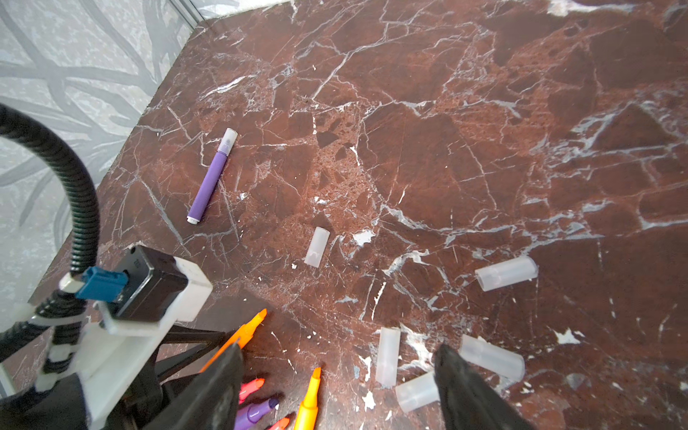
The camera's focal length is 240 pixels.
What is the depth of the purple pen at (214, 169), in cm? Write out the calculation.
Physical size: about 13.7 cm
Edges: (191, 223), (232, 129)
Size in the image = sqrt((232 - 191)^2 + (223 - 129)^2) = 103 px
Distance from the camera = focal length * physical size / size in the image = 240 * 13.7 / 103 = 31.9 cm
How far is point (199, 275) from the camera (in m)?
0.168
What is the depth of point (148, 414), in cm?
15.6
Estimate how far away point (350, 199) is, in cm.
25.4
